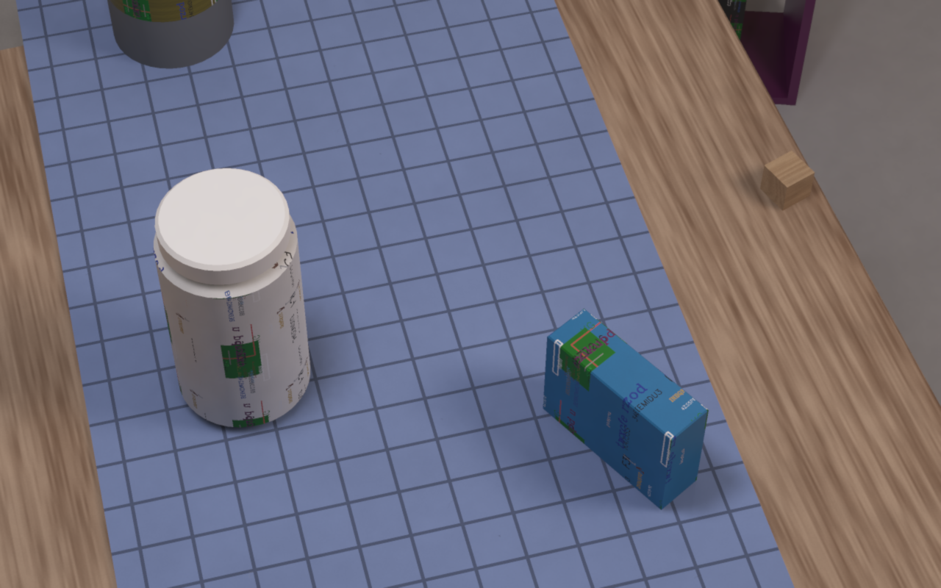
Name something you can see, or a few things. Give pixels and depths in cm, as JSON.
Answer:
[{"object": "jar", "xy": [233, 296], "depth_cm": 98.2}]

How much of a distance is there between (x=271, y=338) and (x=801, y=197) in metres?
0.346

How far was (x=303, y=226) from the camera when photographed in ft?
3.821

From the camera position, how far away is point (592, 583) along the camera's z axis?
3.347 ft

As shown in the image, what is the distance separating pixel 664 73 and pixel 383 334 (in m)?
0.266

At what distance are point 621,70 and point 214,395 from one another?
358mm

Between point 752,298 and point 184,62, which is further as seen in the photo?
point 184,62

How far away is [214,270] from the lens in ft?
3.180

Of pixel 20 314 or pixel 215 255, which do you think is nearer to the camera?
pixel 215 255

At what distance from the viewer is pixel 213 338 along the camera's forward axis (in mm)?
1009

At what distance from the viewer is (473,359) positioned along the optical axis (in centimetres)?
110.6

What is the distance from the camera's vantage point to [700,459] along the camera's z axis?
1.066m

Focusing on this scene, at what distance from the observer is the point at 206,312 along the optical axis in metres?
0.992

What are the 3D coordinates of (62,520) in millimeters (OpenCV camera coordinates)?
(-213, 118, 1045)

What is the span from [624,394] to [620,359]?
0.071 feet

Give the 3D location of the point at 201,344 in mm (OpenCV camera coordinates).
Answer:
(-136, 26, 1016)

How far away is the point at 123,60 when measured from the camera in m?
1.247
